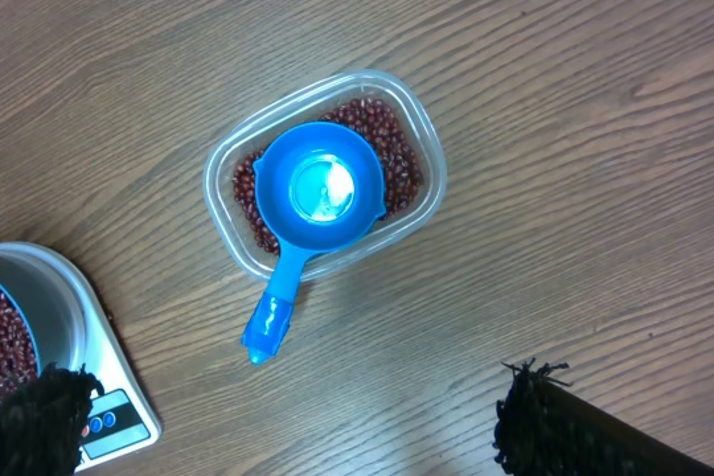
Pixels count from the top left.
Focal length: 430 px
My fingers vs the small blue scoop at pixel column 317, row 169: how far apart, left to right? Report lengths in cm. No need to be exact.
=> right: 1
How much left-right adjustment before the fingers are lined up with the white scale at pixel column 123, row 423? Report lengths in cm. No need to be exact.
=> left: 16
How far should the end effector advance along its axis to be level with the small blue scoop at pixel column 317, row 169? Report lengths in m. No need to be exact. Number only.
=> 0.24
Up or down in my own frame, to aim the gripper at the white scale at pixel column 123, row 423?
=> down
